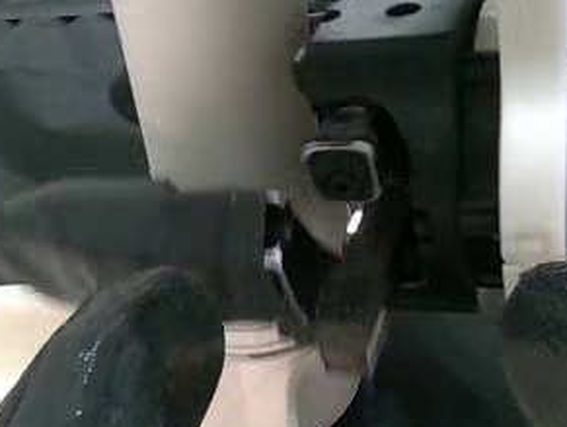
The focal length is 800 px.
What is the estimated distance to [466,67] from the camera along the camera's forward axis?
12.5cm

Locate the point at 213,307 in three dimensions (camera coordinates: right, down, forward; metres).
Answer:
(-0.009, 0.012, 0.103)

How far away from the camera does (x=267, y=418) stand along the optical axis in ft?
0.538

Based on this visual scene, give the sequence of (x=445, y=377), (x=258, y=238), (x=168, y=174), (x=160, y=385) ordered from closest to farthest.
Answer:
(x=160, y=385) → (x=258, y=238) → (x=168, y=174) → (x=445, y=377)

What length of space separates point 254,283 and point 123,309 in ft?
0.142

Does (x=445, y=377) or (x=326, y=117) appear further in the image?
(x=445, y=377)

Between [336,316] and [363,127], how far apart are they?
0.031 metres

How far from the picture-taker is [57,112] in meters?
0.307

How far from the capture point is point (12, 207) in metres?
0.145

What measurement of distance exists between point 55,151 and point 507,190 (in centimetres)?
20.2

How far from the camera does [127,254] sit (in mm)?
130

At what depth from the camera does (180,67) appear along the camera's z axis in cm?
14.1

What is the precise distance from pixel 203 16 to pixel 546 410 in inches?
3.35

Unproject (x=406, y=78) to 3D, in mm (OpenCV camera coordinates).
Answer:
(19, -21, 125)

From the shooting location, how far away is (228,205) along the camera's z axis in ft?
0.407

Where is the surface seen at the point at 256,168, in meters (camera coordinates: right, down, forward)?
(-0.005, -0.008, 0.149)

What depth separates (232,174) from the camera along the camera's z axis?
149 millimetres

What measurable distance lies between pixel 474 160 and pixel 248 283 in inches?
1.63

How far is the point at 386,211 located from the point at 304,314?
0.073 feet

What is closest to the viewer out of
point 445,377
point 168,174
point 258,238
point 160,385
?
point 160,385

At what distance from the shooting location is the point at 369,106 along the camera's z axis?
0.131m

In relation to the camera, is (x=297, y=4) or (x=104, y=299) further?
(x=297, y=4)

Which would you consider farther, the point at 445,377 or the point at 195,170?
the point at 445,377
